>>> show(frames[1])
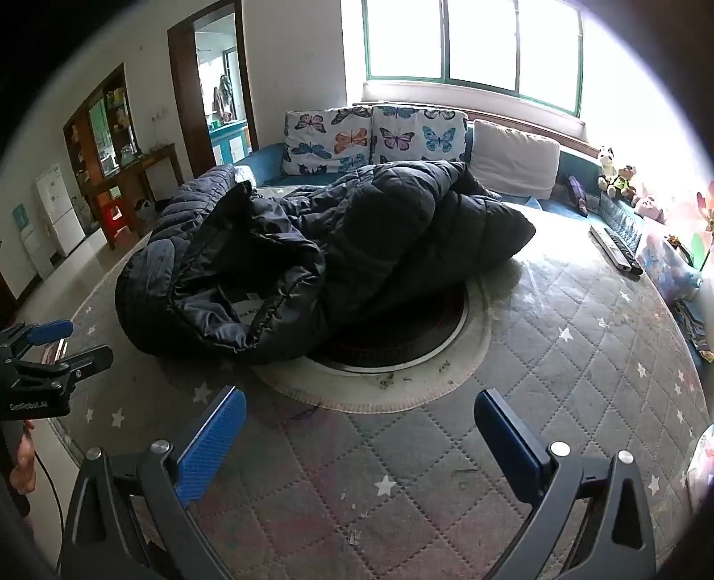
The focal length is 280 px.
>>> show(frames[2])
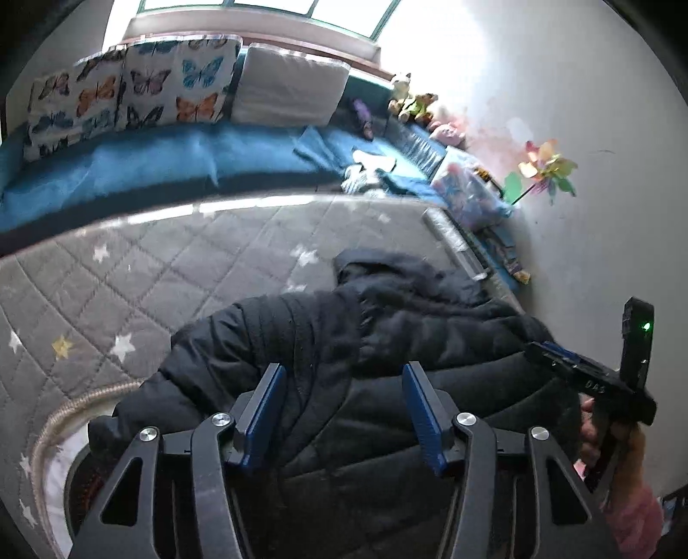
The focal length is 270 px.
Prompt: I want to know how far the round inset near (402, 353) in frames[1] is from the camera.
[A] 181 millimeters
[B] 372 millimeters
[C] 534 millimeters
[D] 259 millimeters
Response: D

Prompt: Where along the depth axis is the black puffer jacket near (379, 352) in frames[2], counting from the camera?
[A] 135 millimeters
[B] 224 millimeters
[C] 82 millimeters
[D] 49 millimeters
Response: B

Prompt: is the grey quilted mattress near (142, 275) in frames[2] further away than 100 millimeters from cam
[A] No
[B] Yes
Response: B

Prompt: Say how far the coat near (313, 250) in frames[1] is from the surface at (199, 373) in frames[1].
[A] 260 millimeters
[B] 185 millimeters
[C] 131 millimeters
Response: B

